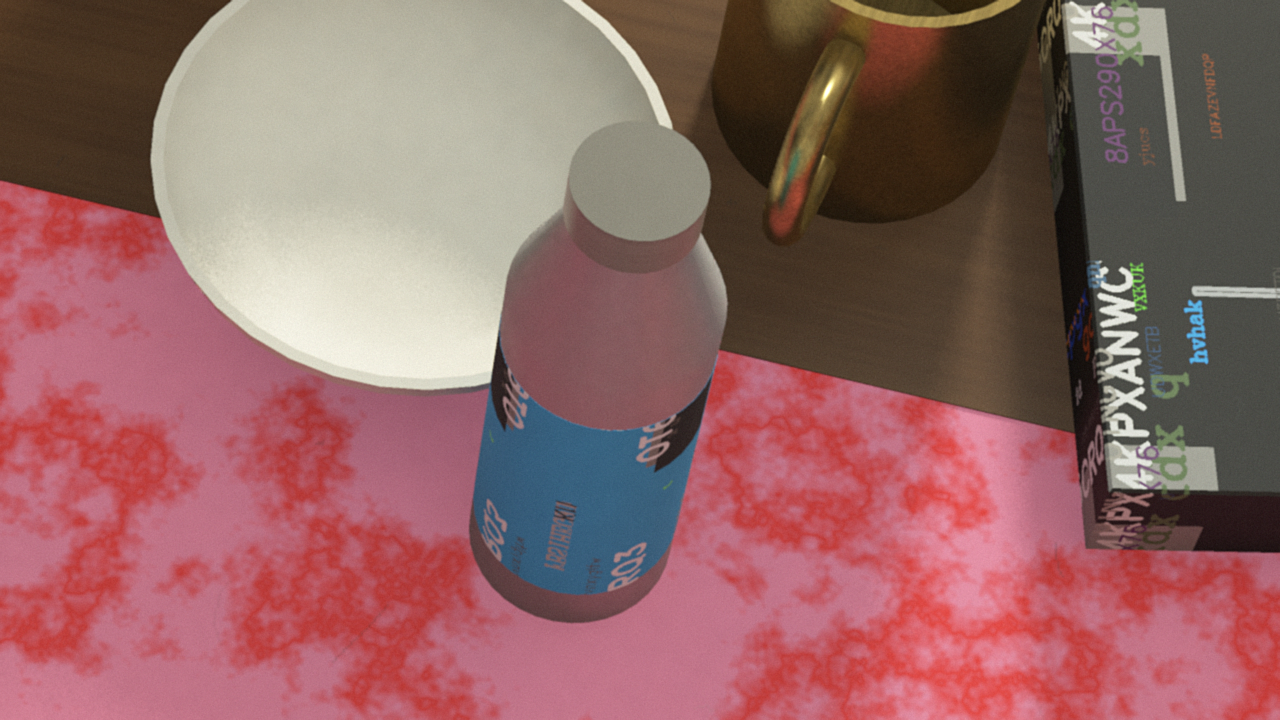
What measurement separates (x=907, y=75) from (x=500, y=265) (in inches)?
4.48

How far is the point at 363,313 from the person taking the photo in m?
1.076

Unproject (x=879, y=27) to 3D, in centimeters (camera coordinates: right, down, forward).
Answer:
(5.7, -7.9, 103.7)

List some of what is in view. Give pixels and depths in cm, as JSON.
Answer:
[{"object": "bowl", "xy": [380, 171], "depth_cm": 109.7}]

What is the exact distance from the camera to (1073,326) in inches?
42.87

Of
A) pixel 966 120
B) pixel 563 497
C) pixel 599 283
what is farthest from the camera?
pixel 966 120

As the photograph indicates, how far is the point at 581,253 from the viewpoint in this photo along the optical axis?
93.2 centimetres

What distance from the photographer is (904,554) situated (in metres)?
1.063

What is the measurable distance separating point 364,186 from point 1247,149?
0.221m

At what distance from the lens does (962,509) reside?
1.072 m

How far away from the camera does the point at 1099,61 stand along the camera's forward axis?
1105mm

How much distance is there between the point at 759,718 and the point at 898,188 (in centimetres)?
14.6

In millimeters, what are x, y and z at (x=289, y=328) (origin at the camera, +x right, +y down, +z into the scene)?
(-85, -8, 1064)

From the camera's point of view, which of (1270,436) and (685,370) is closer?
(685,370)

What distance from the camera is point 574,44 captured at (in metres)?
1.098

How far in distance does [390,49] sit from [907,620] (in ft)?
0.646

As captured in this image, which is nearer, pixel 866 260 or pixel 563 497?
pixel 563 497

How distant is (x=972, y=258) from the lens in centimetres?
110.8
